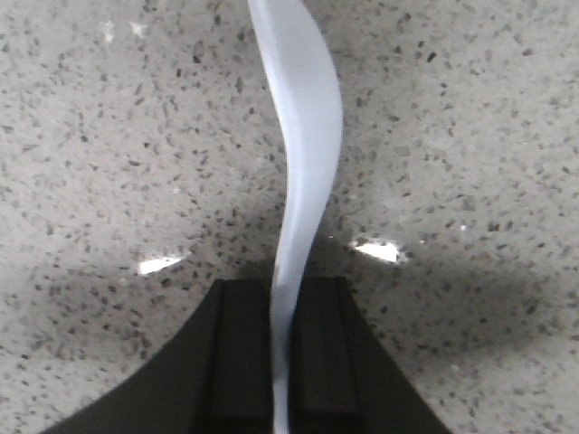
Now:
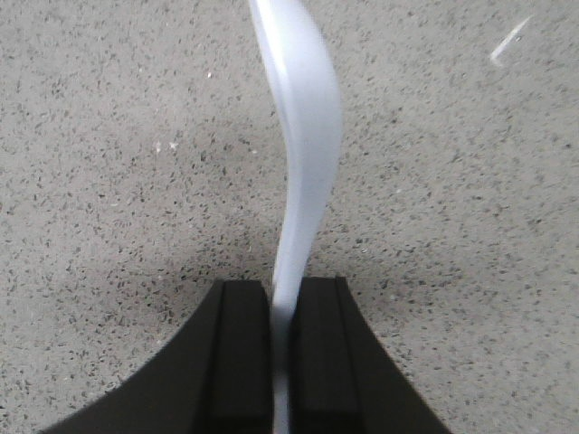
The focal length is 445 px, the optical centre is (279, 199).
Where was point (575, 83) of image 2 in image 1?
out of view
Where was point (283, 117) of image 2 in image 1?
moved
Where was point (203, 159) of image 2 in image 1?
[198, 58]
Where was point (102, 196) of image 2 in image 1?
[13, 127]
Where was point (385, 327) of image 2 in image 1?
[521, 375]
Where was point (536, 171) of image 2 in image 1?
out of view
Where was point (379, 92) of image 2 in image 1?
out of view
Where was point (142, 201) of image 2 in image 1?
[87, 138]
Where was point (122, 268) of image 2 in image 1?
[60, 260]
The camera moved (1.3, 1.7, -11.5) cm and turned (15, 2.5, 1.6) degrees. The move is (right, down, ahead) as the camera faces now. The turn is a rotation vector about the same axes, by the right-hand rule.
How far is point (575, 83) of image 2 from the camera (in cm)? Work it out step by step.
Match in image 1: out of view, so can't triangulate
Depth ≈ 26.2 cm
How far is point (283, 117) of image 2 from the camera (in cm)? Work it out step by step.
Match in image 1: it moved, so can't triangulate
Depth ≈ 9.4 cm
